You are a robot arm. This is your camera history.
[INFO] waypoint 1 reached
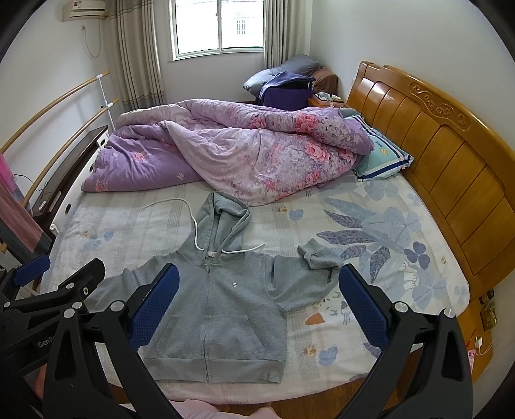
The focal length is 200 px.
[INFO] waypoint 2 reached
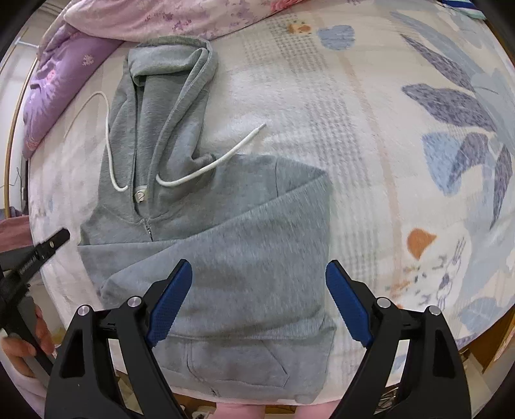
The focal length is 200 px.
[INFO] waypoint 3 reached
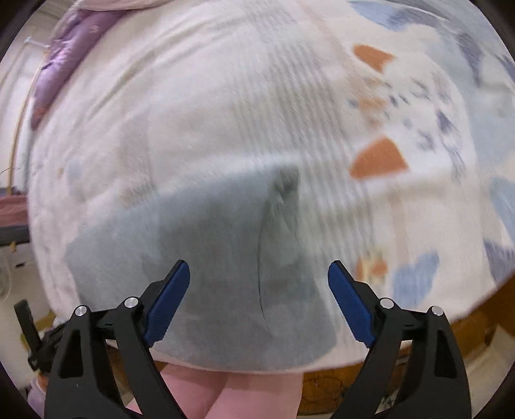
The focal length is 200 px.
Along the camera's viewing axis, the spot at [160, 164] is 0.241 m out.
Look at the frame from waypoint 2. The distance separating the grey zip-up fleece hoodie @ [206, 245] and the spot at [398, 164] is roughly 0.242 m.
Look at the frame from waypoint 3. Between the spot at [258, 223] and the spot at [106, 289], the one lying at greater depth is the spot at [106, 289].
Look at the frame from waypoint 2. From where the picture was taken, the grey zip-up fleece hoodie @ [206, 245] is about 0.215 m away.
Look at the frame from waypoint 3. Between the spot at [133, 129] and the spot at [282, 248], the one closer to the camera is the spot at [282, 248].
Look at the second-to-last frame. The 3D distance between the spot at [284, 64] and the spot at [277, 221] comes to 0.205 m.
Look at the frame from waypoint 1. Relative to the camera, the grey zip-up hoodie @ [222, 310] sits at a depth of 0.504 m.
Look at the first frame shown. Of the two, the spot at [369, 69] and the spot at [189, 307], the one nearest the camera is the spot at [189, 307].
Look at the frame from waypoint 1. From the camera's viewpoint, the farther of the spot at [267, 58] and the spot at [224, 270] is the spot at [267, 58].
